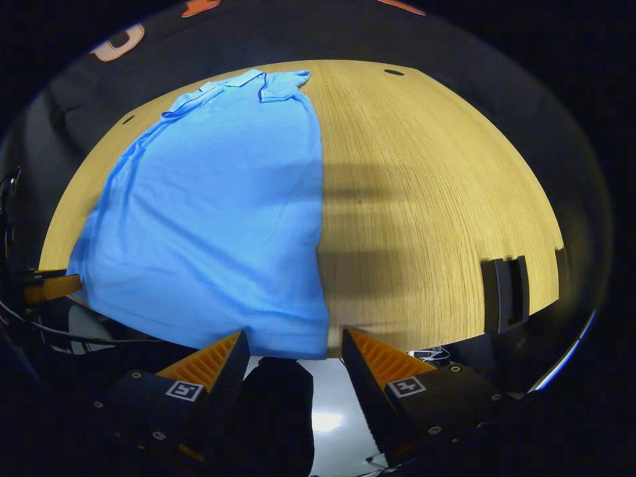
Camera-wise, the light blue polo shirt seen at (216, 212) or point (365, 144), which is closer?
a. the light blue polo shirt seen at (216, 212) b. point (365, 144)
a
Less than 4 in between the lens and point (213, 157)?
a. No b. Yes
a
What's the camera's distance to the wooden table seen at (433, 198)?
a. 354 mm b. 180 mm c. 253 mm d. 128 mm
b
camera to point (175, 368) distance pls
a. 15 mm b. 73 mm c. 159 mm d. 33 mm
b
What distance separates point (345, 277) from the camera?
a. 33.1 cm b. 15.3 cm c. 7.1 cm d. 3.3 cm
b
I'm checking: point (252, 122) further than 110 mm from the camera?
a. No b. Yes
b
